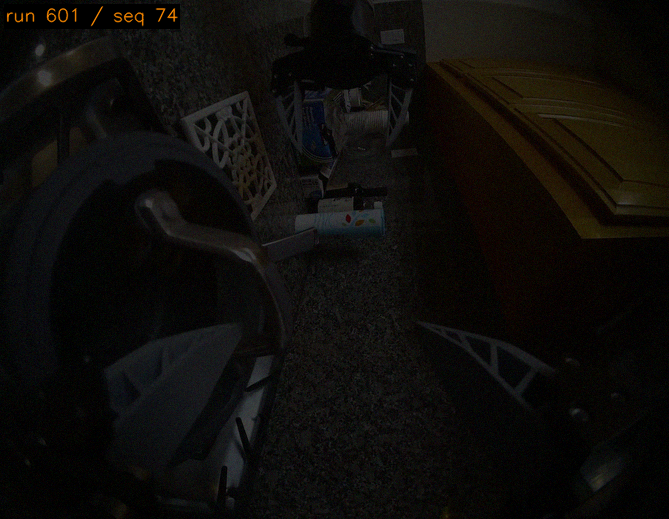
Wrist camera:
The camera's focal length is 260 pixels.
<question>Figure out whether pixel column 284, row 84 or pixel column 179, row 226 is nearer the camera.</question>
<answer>pixel column 179, row 226</answer>
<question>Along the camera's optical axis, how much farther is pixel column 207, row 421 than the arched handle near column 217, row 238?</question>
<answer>about 29 millimetres</answer>
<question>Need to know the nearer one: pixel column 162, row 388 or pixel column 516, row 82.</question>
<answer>pixel column 162, row 388</answer>
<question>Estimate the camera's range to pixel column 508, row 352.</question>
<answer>about 70 millimetres</answer>
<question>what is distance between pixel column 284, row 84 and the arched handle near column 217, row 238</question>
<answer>about 212 millimetres</answer>
